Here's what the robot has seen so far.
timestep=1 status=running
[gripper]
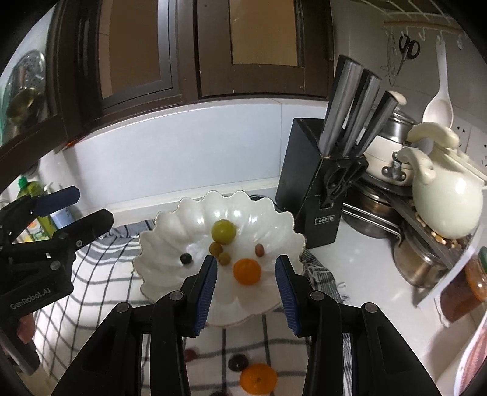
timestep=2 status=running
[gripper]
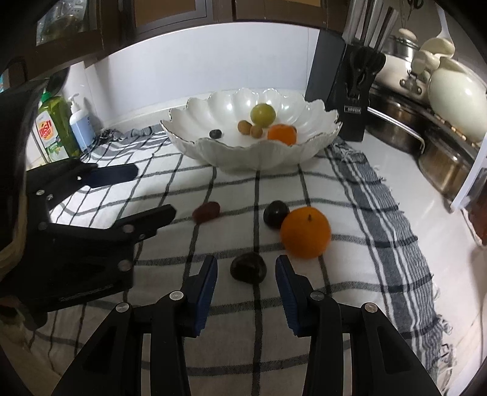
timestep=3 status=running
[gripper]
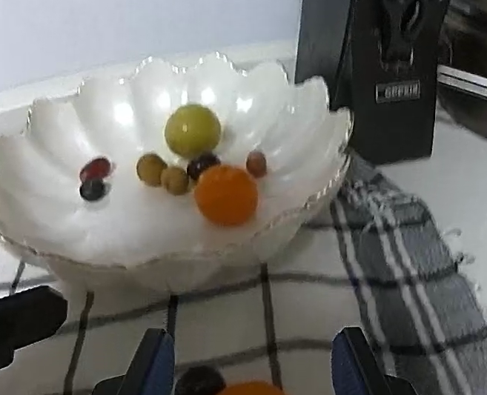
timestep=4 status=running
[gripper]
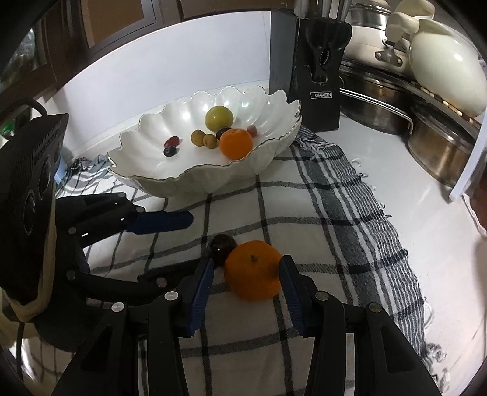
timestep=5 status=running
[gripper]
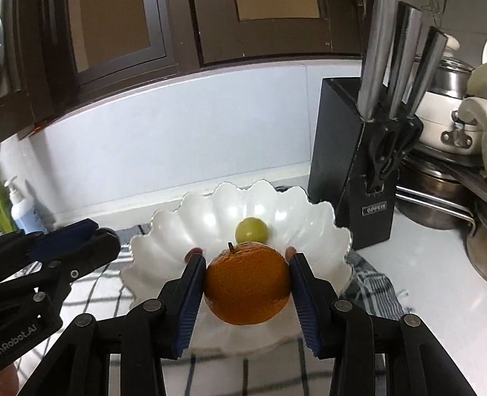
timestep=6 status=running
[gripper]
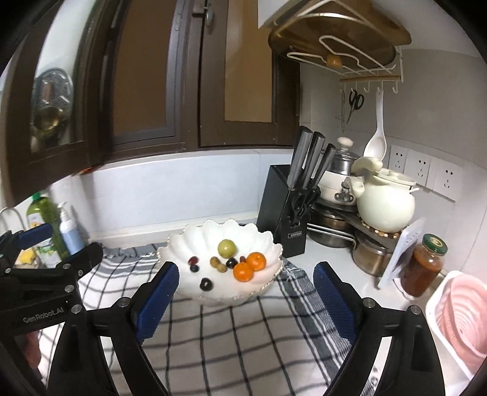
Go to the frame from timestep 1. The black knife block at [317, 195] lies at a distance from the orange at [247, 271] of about 166 mm.
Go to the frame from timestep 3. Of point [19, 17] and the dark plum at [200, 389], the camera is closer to the dark plum at [200, 389].
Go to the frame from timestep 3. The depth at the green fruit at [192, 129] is 376 mm.
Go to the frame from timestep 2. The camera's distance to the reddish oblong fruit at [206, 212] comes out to 192 mm.
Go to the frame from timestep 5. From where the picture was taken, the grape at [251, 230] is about 330 mm away.
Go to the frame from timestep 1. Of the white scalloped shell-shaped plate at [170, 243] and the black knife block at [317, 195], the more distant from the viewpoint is the white scalloped shell-shaped plate.
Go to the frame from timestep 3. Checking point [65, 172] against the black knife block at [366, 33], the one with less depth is the black knife block at [366, 33].
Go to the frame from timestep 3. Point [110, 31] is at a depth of 455 mm.
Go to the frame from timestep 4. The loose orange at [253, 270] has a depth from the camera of 122 mm.
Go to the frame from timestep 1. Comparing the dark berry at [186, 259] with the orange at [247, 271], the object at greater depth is the dark berry.
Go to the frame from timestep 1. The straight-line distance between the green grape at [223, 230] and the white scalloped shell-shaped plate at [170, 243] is 111 mm.
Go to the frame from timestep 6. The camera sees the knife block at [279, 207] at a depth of 437 mm.
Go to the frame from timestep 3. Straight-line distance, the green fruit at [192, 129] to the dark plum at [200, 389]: 223 mm.
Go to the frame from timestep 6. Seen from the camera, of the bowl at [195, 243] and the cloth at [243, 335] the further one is the bowl.
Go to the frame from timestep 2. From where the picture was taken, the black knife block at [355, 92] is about 250 mm away.
